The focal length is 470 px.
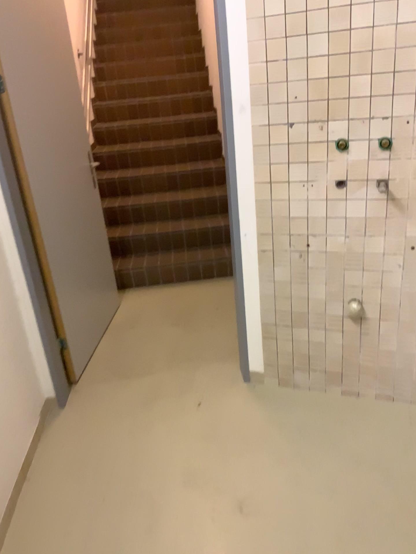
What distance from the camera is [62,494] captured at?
1.82 meters

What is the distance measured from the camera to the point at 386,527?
157 centimetres

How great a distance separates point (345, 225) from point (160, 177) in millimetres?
2533

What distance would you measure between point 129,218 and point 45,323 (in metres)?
1.93

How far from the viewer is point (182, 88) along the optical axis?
4.78m

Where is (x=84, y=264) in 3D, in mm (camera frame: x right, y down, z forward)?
(-725, -75, 2727)

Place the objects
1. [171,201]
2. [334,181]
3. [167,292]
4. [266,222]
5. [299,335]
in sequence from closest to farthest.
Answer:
1. [334,181]
2. [266,222]
3. [299,335]
4. [167,292]
5. [171,201]

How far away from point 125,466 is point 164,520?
1.08 ft

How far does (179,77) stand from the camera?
15.9 feet

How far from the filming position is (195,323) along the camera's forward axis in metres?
3.03

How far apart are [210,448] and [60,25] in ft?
7.65

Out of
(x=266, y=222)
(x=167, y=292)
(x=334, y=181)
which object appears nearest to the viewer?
(x=334, y=181)

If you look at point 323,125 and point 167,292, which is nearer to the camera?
point 323,125

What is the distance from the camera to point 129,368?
2604mm

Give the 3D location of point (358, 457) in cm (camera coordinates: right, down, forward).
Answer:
(60, 72, 187)

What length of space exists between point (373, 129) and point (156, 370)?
5.35 feet

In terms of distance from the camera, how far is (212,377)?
2.46 meters

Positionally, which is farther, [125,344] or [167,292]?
[167,292]

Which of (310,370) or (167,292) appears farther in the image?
(167,292)

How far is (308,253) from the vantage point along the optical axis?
6.42 ft

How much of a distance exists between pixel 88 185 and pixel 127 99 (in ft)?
6.93

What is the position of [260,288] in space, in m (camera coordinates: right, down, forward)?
(0.24, 0.05, 2.11)

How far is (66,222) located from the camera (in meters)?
2.49
